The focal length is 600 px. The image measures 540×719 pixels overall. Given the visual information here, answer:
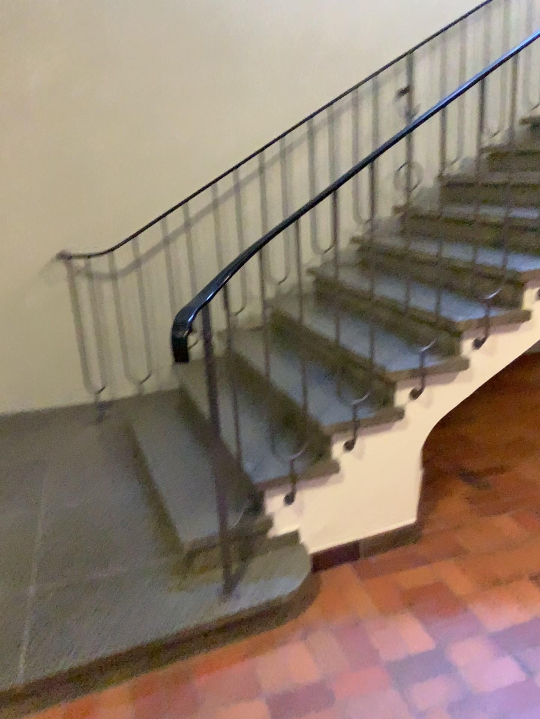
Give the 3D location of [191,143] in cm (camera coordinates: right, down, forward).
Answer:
(-47, -126, 362)

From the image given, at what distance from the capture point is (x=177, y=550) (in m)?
2.33

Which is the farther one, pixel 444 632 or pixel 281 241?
pixel 281 241

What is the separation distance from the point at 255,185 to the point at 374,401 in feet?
6.40

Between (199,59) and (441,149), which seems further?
(441,149)

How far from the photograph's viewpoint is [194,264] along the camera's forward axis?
3.83 metres

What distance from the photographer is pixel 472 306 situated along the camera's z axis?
2.59 meters

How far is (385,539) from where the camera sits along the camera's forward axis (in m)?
2.58

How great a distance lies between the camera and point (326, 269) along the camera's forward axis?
388 cm

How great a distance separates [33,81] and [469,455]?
125 inches

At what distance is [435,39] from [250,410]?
2.76 meters

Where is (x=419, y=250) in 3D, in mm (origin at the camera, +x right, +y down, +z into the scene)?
(815, -552, 3256)

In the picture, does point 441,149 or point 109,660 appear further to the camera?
point 441,149

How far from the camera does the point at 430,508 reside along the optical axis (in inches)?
112

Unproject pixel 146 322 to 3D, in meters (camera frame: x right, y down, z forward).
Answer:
(-0.78, -0.18, 3.83)

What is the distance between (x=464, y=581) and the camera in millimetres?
2348

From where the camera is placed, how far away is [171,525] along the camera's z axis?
93.3 inches

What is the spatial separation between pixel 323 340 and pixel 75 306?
1.62 m

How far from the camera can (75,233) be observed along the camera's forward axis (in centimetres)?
357

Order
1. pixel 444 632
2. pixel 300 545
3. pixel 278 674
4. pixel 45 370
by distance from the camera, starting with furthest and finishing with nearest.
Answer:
pixel 45 370, pixel 300 545, pixel 444 632, pixel 278 674

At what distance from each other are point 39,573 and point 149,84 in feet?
8.77

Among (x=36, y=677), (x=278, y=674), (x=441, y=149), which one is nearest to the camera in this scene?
(x=36, y=677)

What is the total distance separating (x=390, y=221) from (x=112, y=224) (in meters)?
1.79
